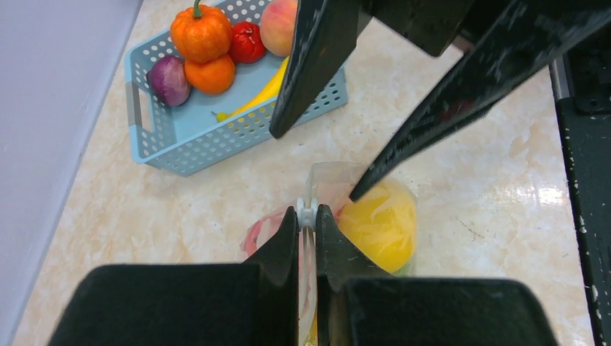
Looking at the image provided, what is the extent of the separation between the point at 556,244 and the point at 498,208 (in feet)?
0.196

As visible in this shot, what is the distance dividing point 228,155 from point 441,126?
1.233 feet

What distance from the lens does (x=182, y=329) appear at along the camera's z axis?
30mm

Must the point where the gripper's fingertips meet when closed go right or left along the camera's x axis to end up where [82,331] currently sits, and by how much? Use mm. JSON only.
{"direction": "left", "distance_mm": 22}

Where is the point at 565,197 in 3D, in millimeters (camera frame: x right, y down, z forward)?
(266, 25, 321)

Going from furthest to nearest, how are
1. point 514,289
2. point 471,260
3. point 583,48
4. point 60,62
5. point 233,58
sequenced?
point 60,62, point 233,58, point 583,48, point 471,260, point 514,289

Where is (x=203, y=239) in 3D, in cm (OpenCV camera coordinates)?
(-14.4, 9.0, 41.8)

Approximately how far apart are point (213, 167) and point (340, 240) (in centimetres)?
38.4

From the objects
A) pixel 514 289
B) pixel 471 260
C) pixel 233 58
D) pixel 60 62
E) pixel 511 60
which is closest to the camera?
pixel 514 289

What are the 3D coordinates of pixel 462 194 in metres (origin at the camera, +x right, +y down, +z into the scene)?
(0.171, 0.025, 0.349)

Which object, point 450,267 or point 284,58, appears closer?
point 450,267

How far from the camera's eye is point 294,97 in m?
0.133

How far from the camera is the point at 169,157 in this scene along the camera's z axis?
1.298 ft

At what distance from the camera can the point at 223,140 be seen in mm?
404

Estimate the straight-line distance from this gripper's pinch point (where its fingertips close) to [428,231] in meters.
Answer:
0.241

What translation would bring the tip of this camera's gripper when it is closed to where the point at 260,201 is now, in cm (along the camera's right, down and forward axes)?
(-6.7, 1.8, 26.5)

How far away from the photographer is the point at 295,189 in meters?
0.408

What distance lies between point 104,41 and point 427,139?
71.0 cm

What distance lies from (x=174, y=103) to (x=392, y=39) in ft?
1.122

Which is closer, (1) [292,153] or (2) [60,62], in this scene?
(1) [292,153]

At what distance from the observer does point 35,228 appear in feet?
1.642

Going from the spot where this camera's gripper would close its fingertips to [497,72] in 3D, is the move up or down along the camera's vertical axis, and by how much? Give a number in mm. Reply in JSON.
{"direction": "up", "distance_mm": 49}

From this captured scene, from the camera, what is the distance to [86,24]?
57.1 cm

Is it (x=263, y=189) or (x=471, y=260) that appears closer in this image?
(x=471, y=260)

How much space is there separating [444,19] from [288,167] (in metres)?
0.313

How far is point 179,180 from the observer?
0.464 metres

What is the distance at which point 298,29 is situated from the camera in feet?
0.389
